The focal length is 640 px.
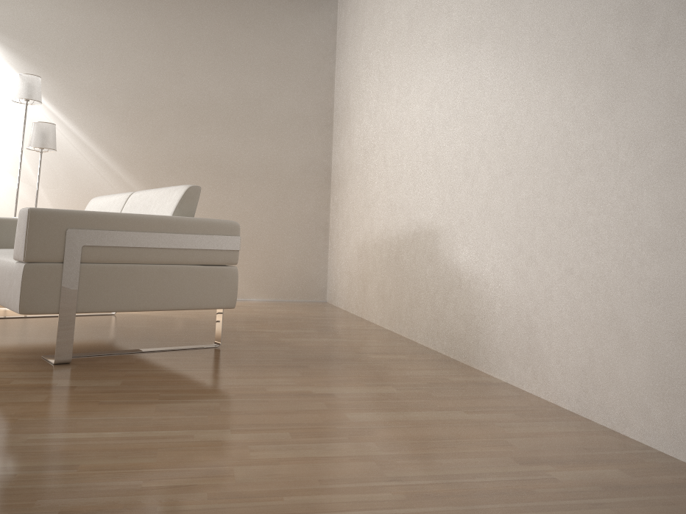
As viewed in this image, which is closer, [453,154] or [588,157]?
[588,157]

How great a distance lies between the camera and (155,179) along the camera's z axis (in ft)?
17.7

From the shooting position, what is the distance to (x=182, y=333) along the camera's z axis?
135 inches

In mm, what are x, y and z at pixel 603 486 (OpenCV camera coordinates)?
(536, 467, 1418)

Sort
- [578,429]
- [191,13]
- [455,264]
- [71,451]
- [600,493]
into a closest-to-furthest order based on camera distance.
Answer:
1. [600,493]
2. [71,451]
3. [578,429]
4. [455,264]
5. [191,13]

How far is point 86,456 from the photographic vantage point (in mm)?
1474

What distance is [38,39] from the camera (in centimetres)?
515

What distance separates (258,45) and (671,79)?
4510 millimetres

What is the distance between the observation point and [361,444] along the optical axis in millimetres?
1639

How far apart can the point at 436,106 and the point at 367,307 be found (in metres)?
1.66

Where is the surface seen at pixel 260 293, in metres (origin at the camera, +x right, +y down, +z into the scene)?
(-0.70, 0.30, 5.62)

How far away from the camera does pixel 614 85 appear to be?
5.94ft

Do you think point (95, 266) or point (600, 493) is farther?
point (95, 266)

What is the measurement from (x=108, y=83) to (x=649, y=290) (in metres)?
4.79

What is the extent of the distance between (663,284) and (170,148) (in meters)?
4.51

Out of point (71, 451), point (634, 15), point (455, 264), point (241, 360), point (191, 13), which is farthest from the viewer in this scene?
point (191, 13)

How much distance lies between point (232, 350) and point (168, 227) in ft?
2.08

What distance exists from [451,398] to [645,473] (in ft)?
2.42

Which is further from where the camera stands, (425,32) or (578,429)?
(425,32)

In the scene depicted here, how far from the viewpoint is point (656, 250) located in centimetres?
167

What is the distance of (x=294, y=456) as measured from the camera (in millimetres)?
1532

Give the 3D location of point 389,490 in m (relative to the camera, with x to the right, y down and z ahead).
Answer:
(0.09, 0.45, 1.34)

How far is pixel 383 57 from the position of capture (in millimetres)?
4165
